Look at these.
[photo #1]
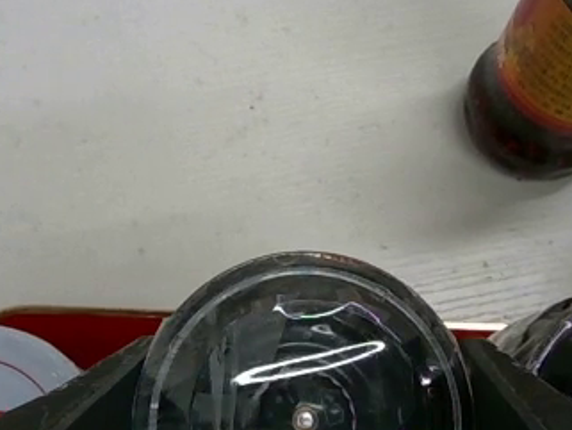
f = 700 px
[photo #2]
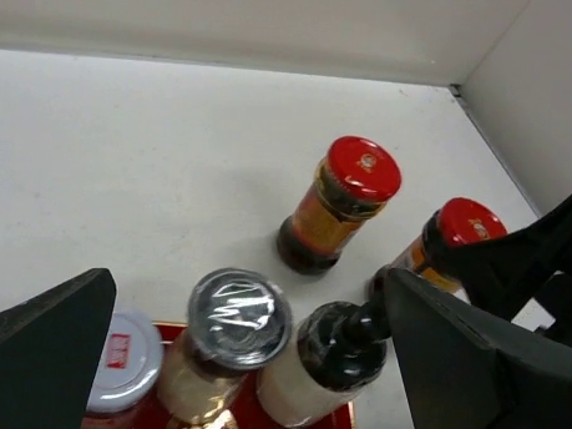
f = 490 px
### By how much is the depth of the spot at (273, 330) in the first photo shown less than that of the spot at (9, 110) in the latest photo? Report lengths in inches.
13.3

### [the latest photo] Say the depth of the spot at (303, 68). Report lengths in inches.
28.0

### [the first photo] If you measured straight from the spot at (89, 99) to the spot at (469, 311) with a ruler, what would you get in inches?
7.1

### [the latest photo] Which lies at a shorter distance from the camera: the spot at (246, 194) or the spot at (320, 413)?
spot at (320, 413)

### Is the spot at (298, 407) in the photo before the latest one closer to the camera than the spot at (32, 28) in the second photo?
yes

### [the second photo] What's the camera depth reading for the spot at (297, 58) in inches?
27.4

